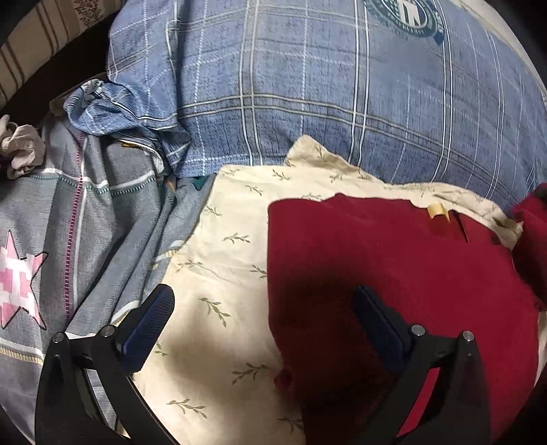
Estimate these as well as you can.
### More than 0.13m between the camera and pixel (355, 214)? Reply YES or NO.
YES

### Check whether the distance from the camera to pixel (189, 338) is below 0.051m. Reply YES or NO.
NO

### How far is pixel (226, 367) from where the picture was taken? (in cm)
11.2cm

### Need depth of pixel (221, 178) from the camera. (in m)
0.259m

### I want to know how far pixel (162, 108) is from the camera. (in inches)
9.4in

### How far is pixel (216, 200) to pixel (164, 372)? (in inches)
7.2in

